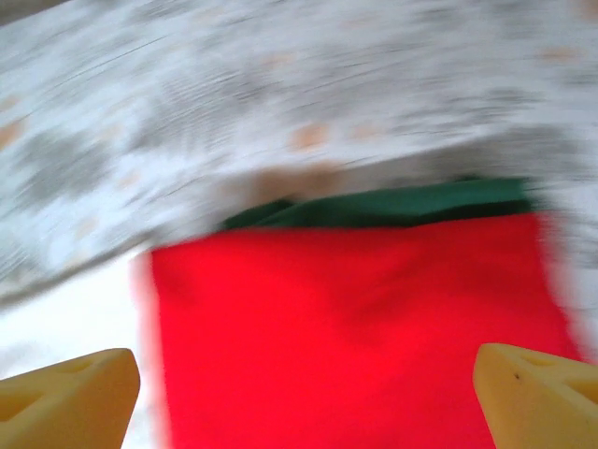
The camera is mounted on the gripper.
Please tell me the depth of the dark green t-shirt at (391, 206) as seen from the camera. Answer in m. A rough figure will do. The dark green t-shirt at (391, 206) sits about 0.24 m away.
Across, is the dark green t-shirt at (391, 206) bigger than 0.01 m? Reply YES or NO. YES
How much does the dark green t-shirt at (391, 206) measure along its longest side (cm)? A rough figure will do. Estimated 23 cm.
